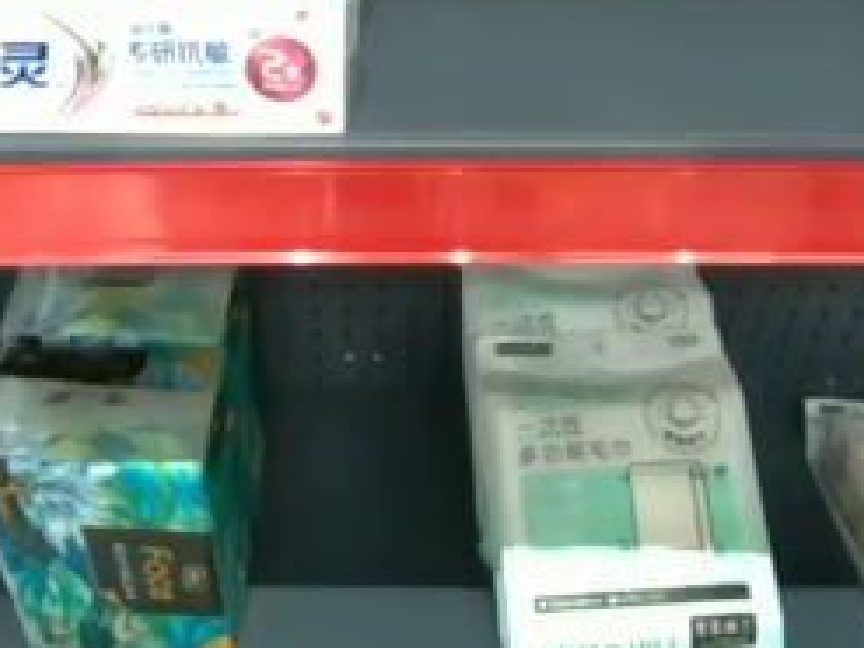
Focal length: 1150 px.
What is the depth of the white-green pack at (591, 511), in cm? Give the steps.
Real size: about 17.2 cm
Edges: (488, 522), (756, 495)
Apparent size = sqrt((756 - 488)^2 + (522 - 495)^2) = 269 px
Distance = focal length * real size / apparent size = 1150 * 17.2 / 269 = 73.5 cm
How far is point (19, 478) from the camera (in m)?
0.622
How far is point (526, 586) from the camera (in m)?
0.706
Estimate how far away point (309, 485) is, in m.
0.834
